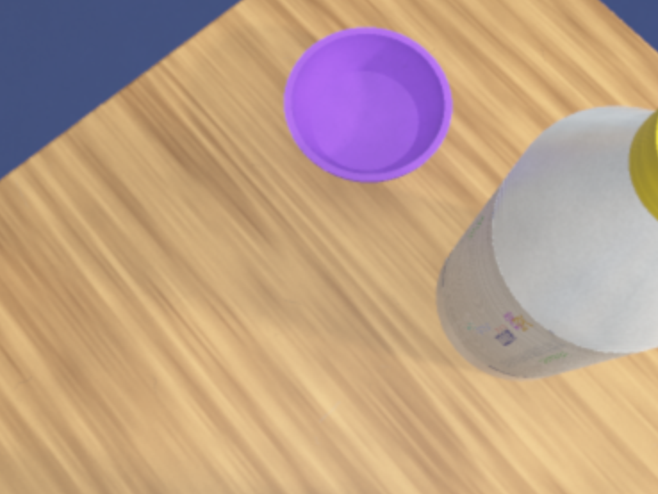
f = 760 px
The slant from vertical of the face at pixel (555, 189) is 29°.
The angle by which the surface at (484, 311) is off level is 90°.
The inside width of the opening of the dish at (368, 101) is 59 millimetres.
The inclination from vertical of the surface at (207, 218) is 90°.
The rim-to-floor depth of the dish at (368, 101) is 17 millimetres.
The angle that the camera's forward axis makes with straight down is 14°.
